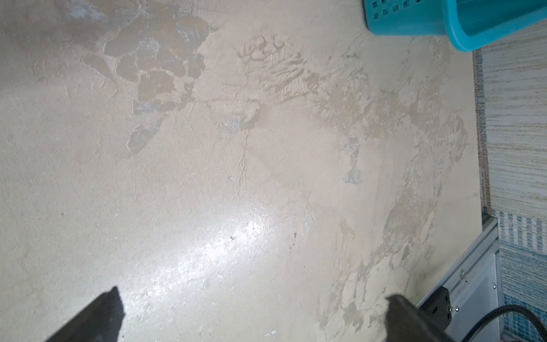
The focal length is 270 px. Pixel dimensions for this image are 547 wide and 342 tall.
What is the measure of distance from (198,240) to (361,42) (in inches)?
10.83

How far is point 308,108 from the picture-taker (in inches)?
11.46

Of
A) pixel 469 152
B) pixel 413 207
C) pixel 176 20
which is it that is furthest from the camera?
pixel 469 152

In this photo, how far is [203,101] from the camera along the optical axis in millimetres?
228

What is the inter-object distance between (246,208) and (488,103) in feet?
1.69

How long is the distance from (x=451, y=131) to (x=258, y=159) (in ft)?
1.18

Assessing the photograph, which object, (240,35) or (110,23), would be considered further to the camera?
(240,35)

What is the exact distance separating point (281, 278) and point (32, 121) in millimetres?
253

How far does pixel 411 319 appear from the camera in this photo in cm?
8.5

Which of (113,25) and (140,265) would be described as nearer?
(113,25)

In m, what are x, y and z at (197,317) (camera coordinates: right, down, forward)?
(-0.070, 0.124, 0.252)

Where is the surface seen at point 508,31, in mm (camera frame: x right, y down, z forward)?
(228, -128, 277)

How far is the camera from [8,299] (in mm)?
174

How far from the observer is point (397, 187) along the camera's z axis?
0.39 m

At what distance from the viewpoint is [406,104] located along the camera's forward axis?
0.38 meters

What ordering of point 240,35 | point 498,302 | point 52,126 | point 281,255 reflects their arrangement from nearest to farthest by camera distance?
point 52,126, point 240,35, point 281,255, point 498,302

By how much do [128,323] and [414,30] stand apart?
35.6cm

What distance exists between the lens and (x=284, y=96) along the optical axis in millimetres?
273

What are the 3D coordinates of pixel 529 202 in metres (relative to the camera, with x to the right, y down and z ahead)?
(0.462, 0.051, 0.536)

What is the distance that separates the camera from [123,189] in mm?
203

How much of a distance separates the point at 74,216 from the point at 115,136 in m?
0.06

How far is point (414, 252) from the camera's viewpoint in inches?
17.19

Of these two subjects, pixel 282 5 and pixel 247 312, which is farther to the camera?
pixel 247 312
